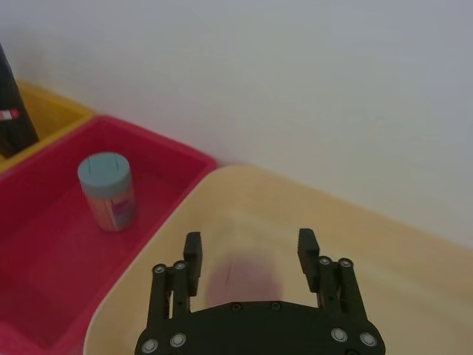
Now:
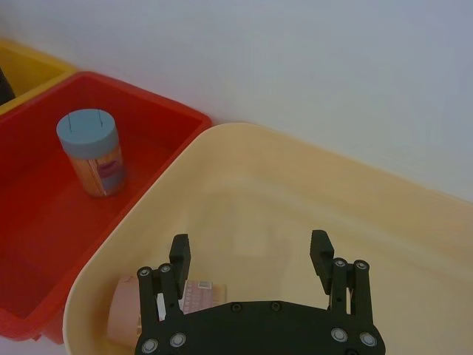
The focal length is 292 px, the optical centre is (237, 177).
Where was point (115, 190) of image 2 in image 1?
[127, 226]
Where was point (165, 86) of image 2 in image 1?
[174, 131]
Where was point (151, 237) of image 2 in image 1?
hidden
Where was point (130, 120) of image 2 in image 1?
[141, 160]
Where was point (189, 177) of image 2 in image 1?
[196, 215]
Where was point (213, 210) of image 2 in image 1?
[217, 245]
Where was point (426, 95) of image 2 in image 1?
[408, 146]
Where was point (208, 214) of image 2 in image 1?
[213, 249]
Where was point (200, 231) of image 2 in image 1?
[205, 266]
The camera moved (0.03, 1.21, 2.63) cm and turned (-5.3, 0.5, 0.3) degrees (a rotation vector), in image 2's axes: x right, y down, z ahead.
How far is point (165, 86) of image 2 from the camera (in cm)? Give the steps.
In image 1: (174, 131)
Lens distortion: small
Corrected for the turn = (174, 131) rotated by (5.3, -0.5, -0.3) degrees = (170, 103)
Parallax in y = 103 − 86 = 17 px
Pixels from centre = 103 − 177 = -74 px
Depth = (focal length × move down − pixels from centre × move ahead) / parallax = (292 × 1.21 − (-74) × 2.63) / 17 = (353.32 − (-194.62)) / 17 = 547.94 / 17 = 32.2 cm
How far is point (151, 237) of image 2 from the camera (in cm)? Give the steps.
In image 1: hidden, so can't triangulate
Depth by eye ≈ 25.5 cm
